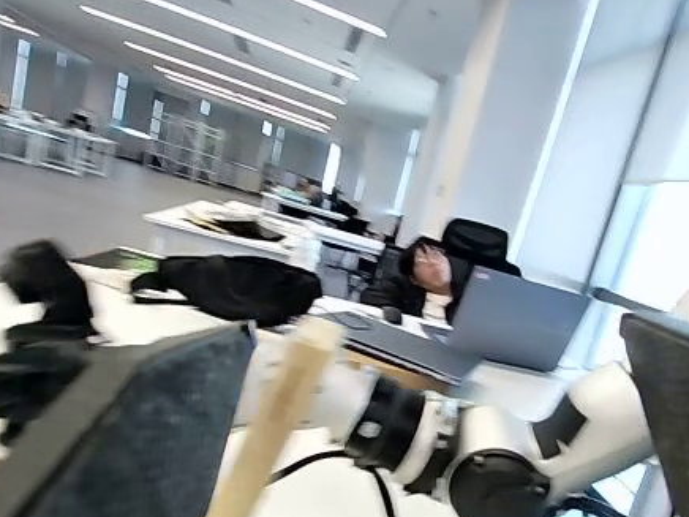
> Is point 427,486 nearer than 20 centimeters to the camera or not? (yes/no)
No.
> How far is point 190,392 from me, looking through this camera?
About 7.6 centimeters.
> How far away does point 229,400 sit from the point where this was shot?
About 8.9 centimeters.
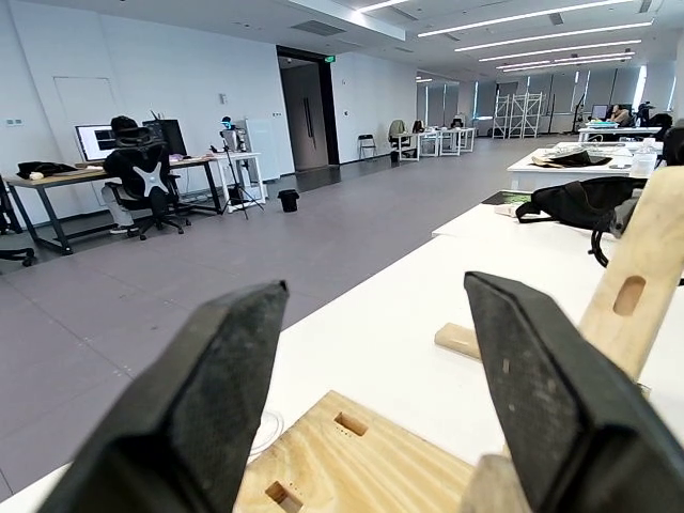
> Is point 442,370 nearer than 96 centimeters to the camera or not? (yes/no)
Yes.
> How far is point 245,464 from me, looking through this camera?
About 7.2 centimeters.
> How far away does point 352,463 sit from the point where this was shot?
About 24.9 centimeters.
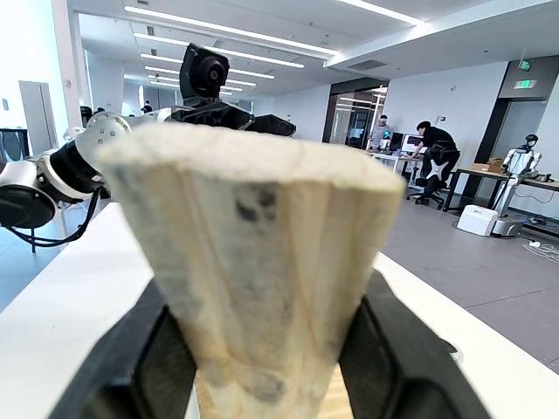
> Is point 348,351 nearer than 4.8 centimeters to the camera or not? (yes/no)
No.
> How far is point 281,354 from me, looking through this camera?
About 6.7 centimeters.
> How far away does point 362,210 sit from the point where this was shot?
About 5.4 centimeters.
